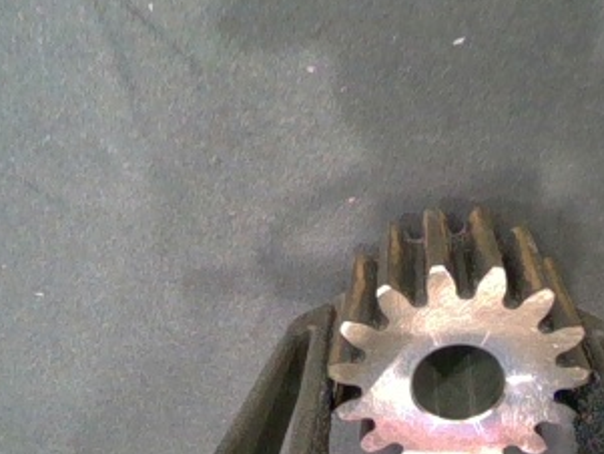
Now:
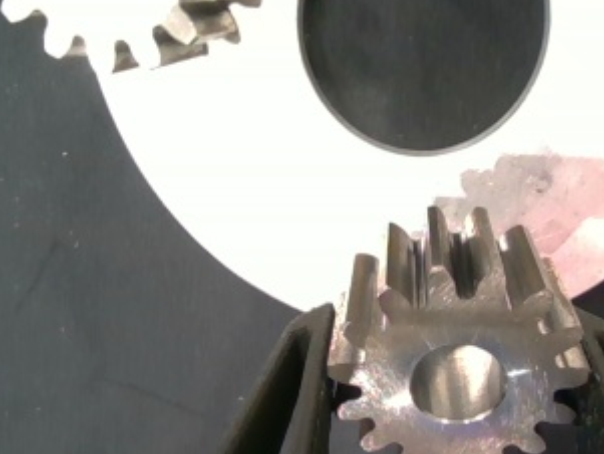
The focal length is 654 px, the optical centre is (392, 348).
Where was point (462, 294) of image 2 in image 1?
moved
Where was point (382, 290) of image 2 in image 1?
moved
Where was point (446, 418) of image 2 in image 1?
moved
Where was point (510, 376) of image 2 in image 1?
moved
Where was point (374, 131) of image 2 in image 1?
out of view
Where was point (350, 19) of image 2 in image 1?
out of view
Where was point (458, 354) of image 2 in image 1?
moved
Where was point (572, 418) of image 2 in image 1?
on the gripper
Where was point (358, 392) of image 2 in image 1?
on the gripper
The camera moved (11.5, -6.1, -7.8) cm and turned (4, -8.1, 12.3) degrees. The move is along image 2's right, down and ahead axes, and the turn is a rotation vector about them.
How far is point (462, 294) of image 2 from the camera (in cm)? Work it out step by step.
Match in image 1: it moved, so can't triangulate
Estimated depth ≈ 9.8 cm
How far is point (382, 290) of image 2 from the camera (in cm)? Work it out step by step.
Match in image 1: it moved, so can't triangulate
Estimated depth ≈ 9.8 cm
